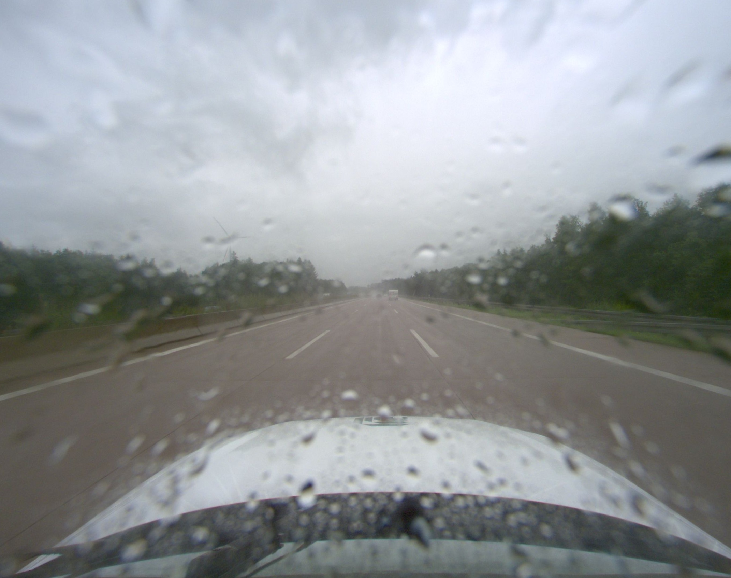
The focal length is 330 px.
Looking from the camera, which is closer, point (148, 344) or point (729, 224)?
point (148, 344)

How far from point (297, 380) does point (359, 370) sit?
1.25m

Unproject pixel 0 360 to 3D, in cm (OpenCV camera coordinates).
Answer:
(-673, 130, 633)

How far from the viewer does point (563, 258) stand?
5126cm

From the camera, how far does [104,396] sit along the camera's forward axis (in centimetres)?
512

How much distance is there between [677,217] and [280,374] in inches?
1807

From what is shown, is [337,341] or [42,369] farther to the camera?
[337,341]

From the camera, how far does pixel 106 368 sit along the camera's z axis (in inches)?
289

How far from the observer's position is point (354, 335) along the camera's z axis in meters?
12.0

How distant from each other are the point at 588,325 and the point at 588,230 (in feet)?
145

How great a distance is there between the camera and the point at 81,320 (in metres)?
8.80

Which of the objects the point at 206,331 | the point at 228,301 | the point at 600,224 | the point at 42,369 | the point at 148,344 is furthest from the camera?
the point at 600,224

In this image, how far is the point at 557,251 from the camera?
168ft

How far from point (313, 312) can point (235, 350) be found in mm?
19096

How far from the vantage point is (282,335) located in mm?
12863

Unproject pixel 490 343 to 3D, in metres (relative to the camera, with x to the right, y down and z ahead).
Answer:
(3.61, 1.56, 9.45)

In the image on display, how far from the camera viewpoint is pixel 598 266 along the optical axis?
127 feet

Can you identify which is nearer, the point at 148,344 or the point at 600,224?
the point at 148,344

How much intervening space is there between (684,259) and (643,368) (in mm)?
31778

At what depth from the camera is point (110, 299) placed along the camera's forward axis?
10.1 m

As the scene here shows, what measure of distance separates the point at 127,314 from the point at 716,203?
52.2 metres

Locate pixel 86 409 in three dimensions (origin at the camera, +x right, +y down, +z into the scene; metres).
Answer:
(-3.89, 1.66, 4.76)

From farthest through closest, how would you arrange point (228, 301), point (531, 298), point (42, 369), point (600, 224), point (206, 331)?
point (531, 298)
point (600, 224)
point (228, 301)
point (206, 331)
point (42, 369)
